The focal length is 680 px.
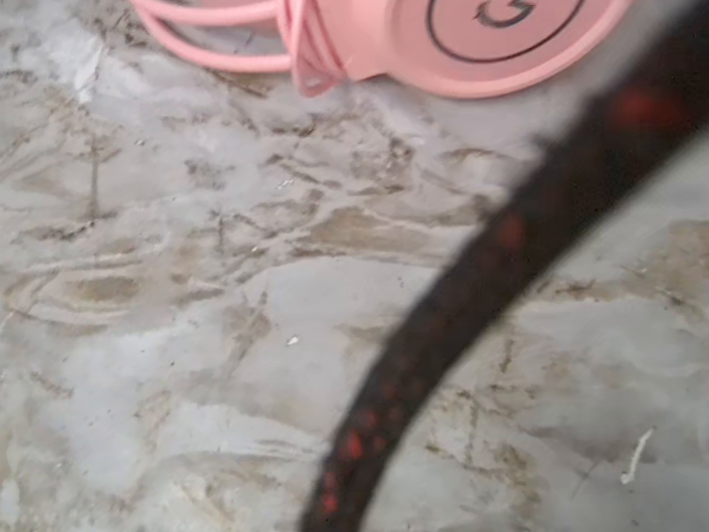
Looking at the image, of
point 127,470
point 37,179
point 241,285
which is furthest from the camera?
point 37,179

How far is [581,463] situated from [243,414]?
0.105 meters

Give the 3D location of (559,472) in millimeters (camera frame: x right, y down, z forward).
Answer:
(60, 57, 212)

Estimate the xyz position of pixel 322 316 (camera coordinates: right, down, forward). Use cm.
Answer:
(-1.2, 1.6, 23.5)

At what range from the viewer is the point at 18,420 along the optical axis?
224 mm

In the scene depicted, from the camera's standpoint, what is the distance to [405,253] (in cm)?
24.3

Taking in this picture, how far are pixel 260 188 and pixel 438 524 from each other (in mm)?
126

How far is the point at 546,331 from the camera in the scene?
230 millimetres

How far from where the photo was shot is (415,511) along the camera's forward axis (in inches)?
8.25

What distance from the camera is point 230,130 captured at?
0.878 ft

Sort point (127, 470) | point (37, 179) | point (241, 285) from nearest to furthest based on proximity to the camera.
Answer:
point (127, 470) → point (241, 285) → point (37, 179)

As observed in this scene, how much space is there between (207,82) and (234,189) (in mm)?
52

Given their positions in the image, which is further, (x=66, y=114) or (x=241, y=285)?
(x=66, y=114)

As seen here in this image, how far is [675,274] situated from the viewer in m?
0.236

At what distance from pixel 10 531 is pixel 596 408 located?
0.616ft

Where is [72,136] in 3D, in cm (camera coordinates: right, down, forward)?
(-11.8, -5.1, 27.1)

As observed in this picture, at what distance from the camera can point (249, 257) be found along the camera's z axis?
0.245 metres

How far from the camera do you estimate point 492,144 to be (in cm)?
26.0

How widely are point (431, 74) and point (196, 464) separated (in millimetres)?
149

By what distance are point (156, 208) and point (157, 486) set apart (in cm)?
9.6

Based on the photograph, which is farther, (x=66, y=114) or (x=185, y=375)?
(x=66, y=114)

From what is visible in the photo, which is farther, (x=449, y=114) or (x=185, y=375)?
(x=449, y=114)

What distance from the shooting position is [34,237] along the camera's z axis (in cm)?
25.3
